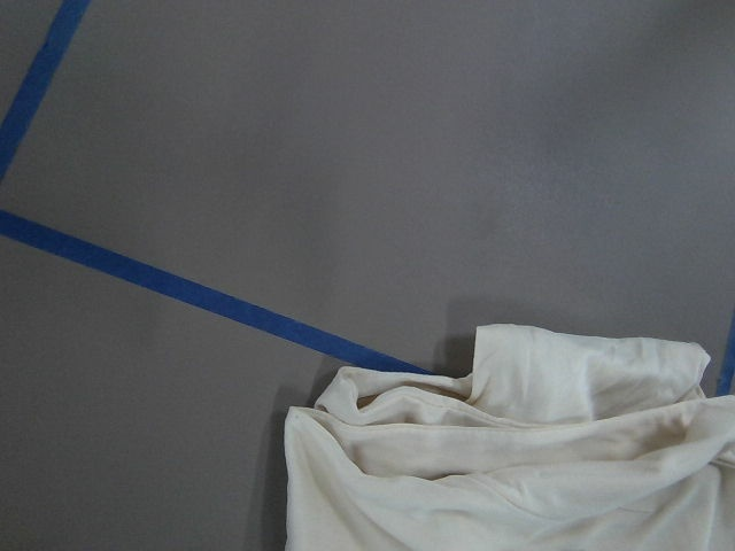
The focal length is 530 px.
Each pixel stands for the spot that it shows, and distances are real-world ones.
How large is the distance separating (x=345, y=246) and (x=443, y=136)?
81 mm

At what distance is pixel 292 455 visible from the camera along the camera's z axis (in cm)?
24.0

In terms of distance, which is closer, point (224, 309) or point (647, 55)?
point (224, 309)

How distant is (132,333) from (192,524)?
0.292ft

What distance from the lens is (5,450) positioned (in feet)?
0.726

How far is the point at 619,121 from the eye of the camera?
0.312 metres

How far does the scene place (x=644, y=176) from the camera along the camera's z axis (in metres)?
0.314

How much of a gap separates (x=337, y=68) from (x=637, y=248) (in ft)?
0.647

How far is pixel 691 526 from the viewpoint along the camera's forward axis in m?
0.288

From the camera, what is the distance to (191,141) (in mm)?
249

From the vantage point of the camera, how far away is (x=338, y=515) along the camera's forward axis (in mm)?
244

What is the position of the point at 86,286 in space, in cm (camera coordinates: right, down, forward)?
(-12.3, 0.3, 23.4)

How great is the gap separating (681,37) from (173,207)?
1.039ft

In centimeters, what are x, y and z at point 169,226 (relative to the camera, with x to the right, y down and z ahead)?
(-9.1, -2.4, 24.4)

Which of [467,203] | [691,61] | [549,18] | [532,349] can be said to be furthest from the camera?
[691,61]

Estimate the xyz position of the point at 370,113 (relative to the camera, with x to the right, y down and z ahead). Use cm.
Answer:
(0.1, -8.5, 27.3)

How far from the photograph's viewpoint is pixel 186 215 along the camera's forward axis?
246mm

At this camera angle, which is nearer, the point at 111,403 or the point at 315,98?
the point at 111,403

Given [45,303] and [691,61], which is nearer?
[45,303]

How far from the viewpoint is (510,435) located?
25.0 cm

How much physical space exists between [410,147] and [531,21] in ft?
0.351

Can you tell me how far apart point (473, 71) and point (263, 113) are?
4.60 inches

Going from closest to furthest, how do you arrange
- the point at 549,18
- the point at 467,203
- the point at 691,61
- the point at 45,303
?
the point at 45,303, the point at 467,203, the point at 549,18, the point at 691,61
